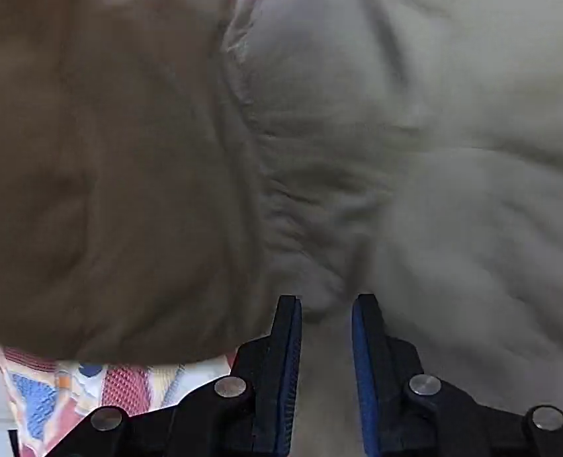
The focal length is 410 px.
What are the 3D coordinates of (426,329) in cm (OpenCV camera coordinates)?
(4.2, 3.0, 11.2)

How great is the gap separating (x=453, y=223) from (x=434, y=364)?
0.136ft

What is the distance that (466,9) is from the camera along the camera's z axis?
10.7cm

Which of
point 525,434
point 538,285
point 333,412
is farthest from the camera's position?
point 333,412

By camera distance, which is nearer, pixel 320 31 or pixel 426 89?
pixel 426 89

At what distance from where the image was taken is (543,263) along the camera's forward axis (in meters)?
0.090

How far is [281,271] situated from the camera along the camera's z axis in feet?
0.511

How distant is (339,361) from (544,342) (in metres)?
0.071

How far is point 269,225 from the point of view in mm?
155

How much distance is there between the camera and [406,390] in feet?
0.254

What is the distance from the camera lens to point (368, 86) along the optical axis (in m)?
0.127

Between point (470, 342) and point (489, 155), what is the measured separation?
5.3 cm

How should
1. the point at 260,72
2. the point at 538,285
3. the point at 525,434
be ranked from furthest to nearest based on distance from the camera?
the point at 260,72, the point at 538,285, the point at 525,434

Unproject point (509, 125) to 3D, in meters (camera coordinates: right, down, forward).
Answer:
(0.063, -0.028, 0.098)

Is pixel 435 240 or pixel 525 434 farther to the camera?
pixel 435 240

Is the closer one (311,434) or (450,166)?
(450,166)

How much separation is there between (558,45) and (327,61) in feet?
0.263

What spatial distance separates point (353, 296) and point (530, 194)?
67mm

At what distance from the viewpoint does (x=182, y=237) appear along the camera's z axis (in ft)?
0.412

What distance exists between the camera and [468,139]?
109mm

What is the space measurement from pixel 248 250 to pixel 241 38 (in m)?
0.096

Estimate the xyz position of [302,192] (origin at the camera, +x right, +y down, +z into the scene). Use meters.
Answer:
(0.007, -0.013, 0.146)

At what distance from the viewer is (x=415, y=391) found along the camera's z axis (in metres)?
0.076
